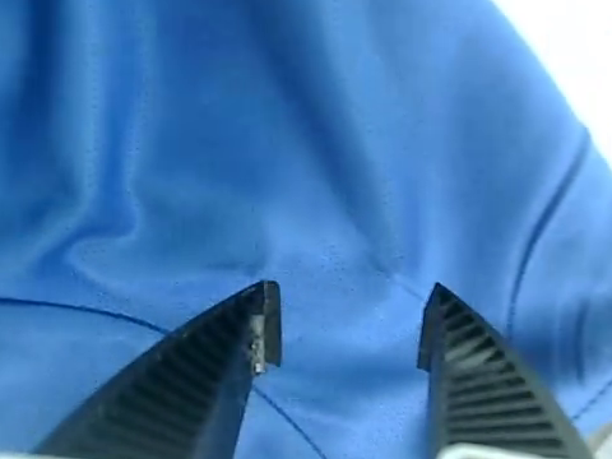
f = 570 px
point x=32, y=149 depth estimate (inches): 5.0
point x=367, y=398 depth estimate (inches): 5.9
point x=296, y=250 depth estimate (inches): 5.4
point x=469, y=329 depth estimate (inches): 4.4
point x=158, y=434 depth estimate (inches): 3.4
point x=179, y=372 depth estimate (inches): 4.0
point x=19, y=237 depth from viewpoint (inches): 5.2
